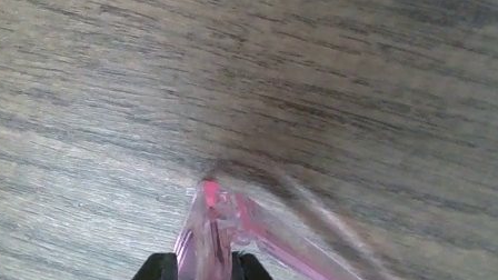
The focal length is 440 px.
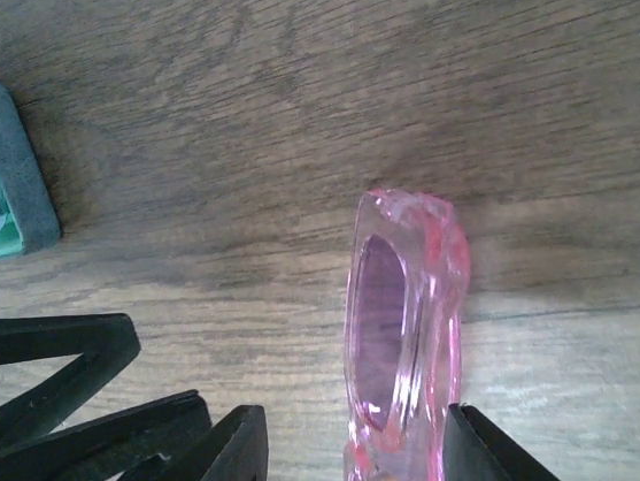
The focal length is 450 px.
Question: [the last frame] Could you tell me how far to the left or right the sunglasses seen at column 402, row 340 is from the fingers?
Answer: Right 0.014 m

